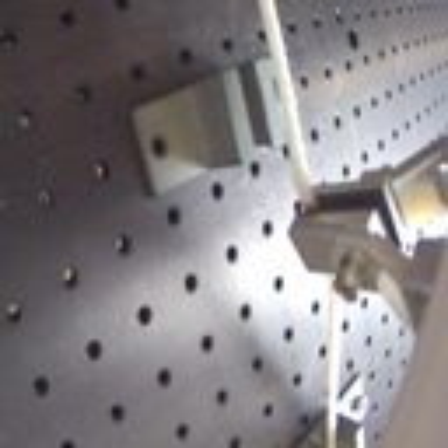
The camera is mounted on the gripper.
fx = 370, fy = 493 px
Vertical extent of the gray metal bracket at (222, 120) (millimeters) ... 30
